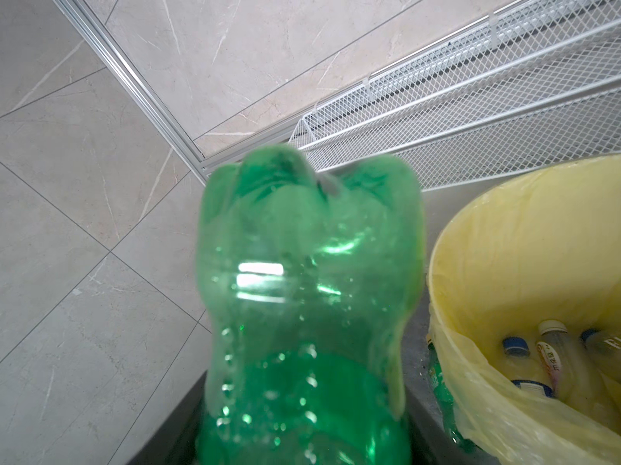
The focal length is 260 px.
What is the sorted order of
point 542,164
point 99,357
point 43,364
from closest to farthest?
1. point 542,164
2. point 43,364
3. point 99,357

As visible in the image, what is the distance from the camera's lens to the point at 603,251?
318 mm

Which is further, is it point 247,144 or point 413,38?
point 247,144

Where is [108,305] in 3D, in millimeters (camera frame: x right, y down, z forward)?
(-399, 136, 497)

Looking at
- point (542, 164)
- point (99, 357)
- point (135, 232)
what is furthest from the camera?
point (135, 232)

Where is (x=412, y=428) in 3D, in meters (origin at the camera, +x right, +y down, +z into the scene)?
(0.024, 0.044, 0.063)

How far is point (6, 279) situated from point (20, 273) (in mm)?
17

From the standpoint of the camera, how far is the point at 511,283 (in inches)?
14.90

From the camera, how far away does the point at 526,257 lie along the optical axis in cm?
35.4

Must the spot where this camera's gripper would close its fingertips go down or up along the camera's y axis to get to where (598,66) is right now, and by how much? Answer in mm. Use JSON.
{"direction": "up", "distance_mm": 194}

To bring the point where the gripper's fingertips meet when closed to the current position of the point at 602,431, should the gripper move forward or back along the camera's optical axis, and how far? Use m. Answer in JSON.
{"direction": "forward", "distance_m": 0.055}

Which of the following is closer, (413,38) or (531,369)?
(413,38)

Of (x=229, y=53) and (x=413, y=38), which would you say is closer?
(x=413, y=38)

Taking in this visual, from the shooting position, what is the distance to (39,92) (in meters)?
0.45

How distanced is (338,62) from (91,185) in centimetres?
50.9

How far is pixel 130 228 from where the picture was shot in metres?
0.55

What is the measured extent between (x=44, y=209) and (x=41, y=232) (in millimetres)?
39

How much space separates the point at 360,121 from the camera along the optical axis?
430 millimetres

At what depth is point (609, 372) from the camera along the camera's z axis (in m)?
0.35

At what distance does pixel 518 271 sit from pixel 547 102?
0.679 feet

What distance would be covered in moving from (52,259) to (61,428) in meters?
0.27

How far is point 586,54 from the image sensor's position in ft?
0.88

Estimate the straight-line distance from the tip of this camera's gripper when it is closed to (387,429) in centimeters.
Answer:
4.4

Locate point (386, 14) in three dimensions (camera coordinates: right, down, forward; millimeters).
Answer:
(101, -274, 355)

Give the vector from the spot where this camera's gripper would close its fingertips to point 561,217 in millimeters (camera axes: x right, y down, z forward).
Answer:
(294, -67, 219)

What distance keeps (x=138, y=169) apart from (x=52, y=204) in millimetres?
165

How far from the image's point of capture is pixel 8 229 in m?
0.40
